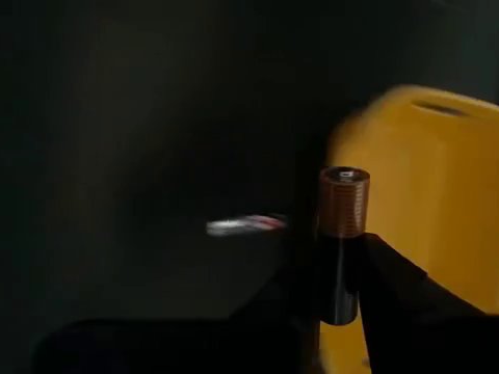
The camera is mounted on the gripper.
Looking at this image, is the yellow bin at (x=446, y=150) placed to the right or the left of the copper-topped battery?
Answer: Right.
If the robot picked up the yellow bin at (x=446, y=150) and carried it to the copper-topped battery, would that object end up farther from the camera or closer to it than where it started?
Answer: Closer.
